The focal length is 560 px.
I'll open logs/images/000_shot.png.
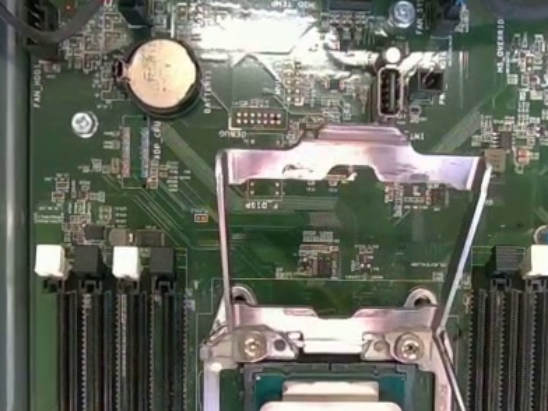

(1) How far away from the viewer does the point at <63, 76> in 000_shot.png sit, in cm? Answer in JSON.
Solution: {"value_cm": 17.1}
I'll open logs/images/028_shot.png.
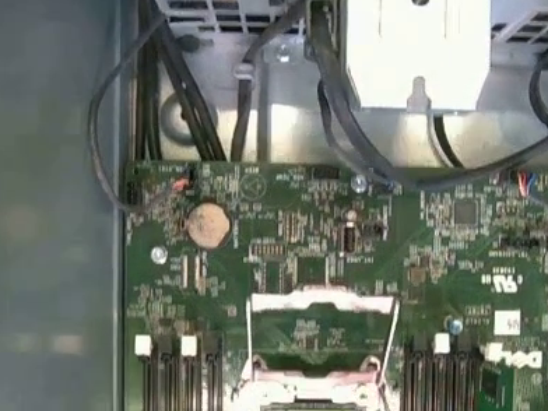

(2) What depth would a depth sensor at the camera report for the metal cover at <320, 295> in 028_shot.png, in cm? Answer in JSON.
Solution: {"value_cm": 26.2}
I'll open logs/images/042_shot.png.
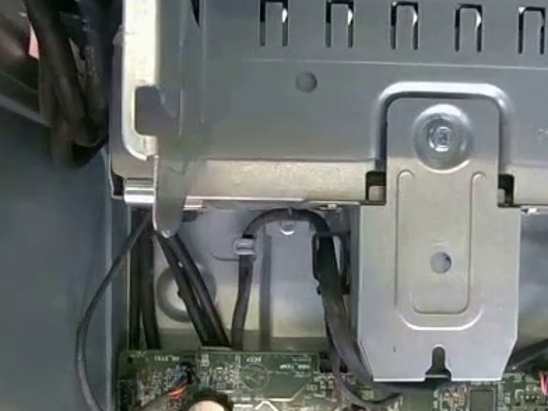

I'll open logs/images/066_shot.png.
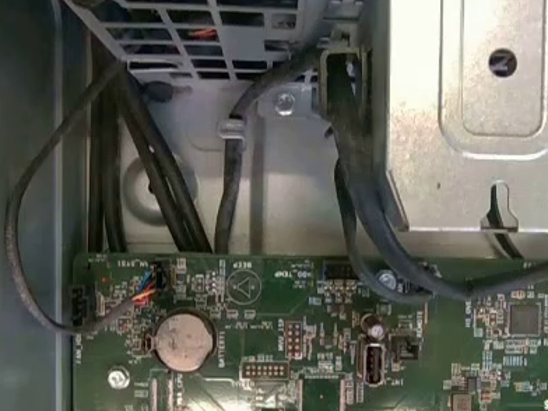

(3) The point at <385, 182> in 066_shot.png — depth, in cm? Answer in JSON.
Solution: {"value_cm": 11.9}
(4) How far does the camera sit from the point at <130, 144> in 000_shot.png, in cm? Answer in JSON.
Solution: {"value_cm": 17.0}
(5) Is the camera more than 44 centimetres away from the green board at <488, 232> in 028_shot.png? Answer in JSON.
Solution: {"value": false}
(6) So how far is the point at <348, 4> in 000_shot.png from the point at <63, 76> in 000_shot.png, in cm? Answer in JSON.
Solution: {"value_cm": 8.7}
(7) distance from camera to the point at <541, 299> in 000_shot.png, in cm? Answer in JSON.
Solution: {"value_cm": 16.1}
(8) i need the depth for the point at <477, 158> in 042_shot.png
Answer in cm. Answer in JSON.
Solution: {"value_cm": 16.2}
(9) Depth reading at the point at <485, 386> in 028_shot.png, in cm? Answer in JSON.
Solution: {"value_cm": 24.4}
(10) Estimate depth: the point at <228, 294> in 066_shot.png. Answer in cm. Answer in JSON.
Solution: {"value_cm": 19.6}
